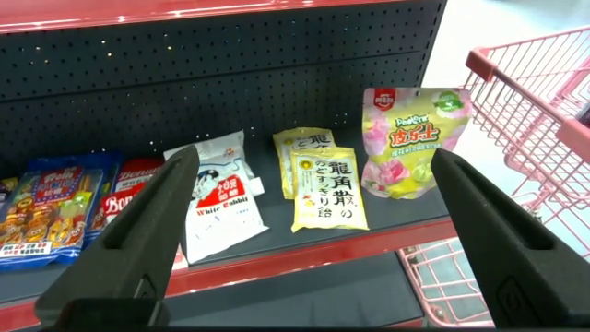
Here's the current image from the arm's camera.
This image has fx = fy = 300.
Prompt: Depth-wise, the point at (291, 309) or the point at (572, 309): which comes first?
Response: The point at (572, 309)

Prompt: camera to the point at (159, 71) distance pls
Measure in m.
Response: ~0.535 meters

Prompt: Let me know how far beyond the point at (522, 245) the point at (465, 231) sits along the viewing direction. Measure in m.
Response: ~0.026 meters

Prompt: Let me know the depth of the point at (51, 19). Measure in m.
Response: ~0.192 meters

Prompt: what is distance of the point at (336, 128) to the camera
Measure in m.
Response: ~0.713 meters

Prompt: How far off is the point at (51, 19) from the point at (336, 128), in m?
Response: ~0.578 meters

